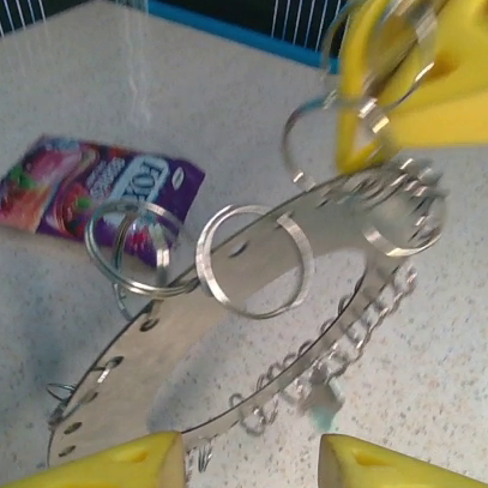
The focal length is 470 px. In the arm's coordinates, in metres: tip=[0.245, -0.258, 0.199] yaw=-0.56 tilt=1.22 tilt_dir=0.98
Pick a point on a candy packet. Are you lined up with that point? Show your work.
Candy packet: at (65, 176)
Where the gripper would land if lowered vertically: below the image
Gap right in the image ≈ -0.143 m
Gap up in the image ≈ 0.287 m
Image right, in the arm's axes = (cos(yaw), sin(yaw)) = (cos(-0.56), sin(-0.56)) = (0.847, -0.531)
Image up, in the arm's axes = (-sin(yaw), cos(yaw)) = (0.531, 0.847)
Move = gap right * image right + gap up * image up = -0.143 * (0.847, -0.531) + 0.287 * (0.531, 0.847) = (0.031, 0.319) m
Target = tip + move = (0.245, -0.258) + (0.031, 0.319) = (0.276, 0.061) m
Distance to move = sqrt(0.031^2 + 0.319^2) = 0.321 m
Lined up (within 0.02 m)? 0.321 >= 0.02, so no
